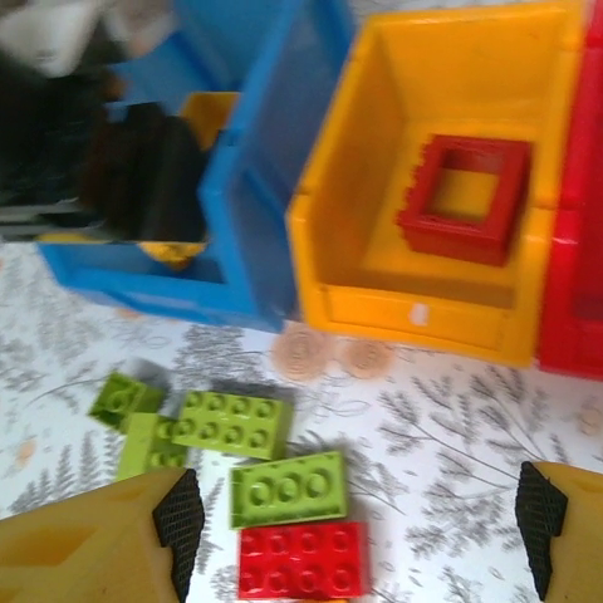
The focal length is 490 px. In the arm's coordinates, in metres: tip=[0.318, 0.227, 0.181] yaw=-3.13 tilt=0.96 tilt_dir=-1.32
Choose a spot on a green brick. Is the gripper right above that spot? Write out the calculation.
Green brick: pixel (292, 490)
Going straight down, the gripper lands at: (468, 525)
Error right in the image: about -0.088 m
Error up in the image: about 0.019 m
Image right, in the arm's axes = (cos(yaw), sin(yaw)) = (cos(-3.13), sin(-3.13)) = (-1.000, -0.012)
Image up, in the arm's axes = (-sin(yaw), cos(yaw)) = (0.012, -1.000)
Move = error right * image right + error up * image up = -0.088 * (-1.000, -0.012) + 0.019 * (0.012, -1.000) = (0.088, -0.018) m
Target = tip + move = (0.318, 0.227) + (0.088, -0.018) = (0.406, 0.209) m
Length of the move = sqrt(0.088^2 + (-0.018)^2) = 0.090 m
Lined up (within 0.02 m)? 0.090 >= 0.02, so no
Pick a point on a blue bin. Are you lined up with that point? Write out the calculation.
Blue bin: pixel (278, 50)
Going straight down, the gripper lands at: (468, 525)
Error right in the image: about -0.054 m
Error up in the image: about 0.213 m
Image right, in the arm's axes = (cos(yaw), sin(yaw)) = (cos(-3.13), sin(-3.13)) = (-1.000, -0.012)
Image up, in the arm's axes = (-sin(yaw), cos(yaw)) = (0.012, -1.000)
Move = error right * image right + error up * image up = -0.054 * (-1.000, -0.012) + 0.213 * (0.012, -1.000) = (0.057, -0.212) m
Target = tip + move = (0.318, 0.227) + (0.057, -0.212) = (0.375, 0.015) m
Length of the move = sqrt(0.057^2 + (-0.212)^2) = 0.220 m
Lined up (within 0.02 m)? 0.220 >= 0.02, so no
